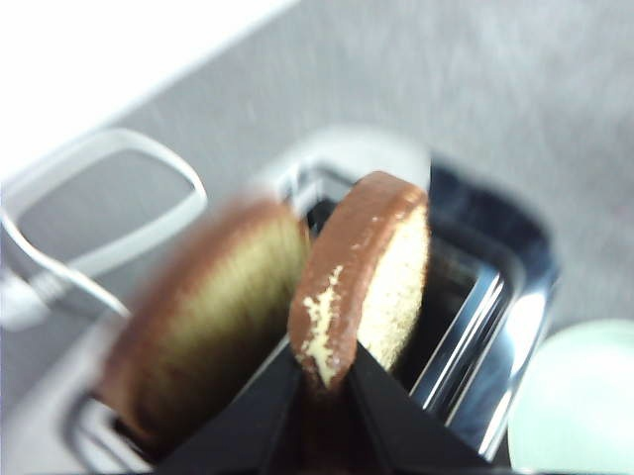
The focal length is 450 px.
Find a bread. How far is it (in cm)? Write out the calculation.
Pixel: (205, 324)
Edge pixels: (123, 425), (292, 214)
Apparent size = √((292 − 123)² + (425 − 214)²) = 270 px
Actual size ≈ 10.2 cm
Depth = focal length × actual size / apparent size = 450 × 10.2 / 270 = 17.0 cm
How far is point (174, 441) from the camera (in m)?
0.17
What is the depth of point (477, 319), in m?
0.19
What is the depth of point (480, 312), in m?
0.19
